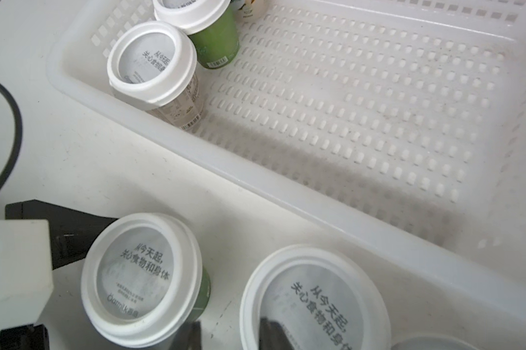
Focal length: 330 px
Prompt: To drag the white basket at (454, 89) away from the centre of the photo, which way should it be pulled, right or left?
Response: right

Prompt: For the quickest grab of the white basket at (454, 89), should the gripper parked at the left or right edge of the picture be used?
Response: right

